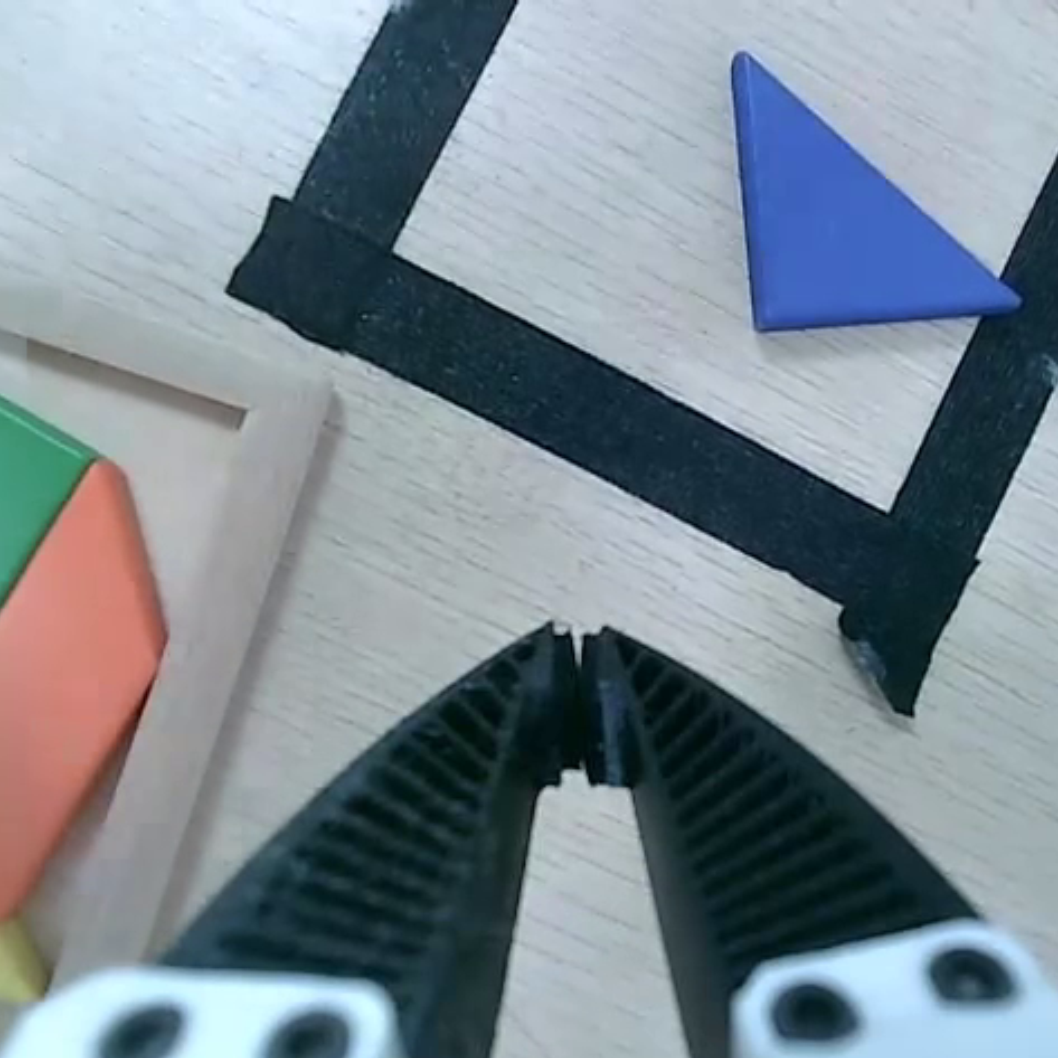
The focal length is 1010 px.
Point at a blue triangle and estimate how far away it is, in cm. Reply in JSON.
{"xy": [842, 247], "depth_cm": 17.7}
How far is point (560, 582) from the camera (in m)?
0.180
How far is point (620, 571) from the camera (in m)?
0.181
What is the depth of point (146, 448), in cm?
17.2
